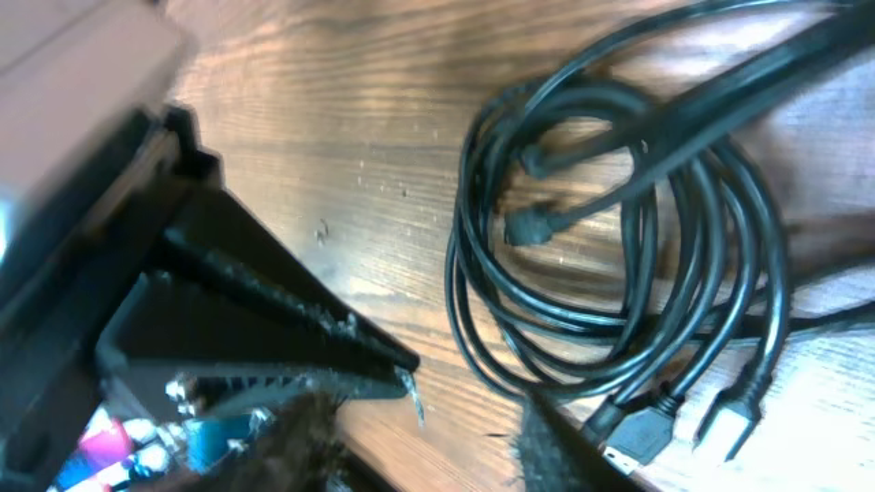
The breadth of the plug at 527,227 is about 1.3 centimetres.
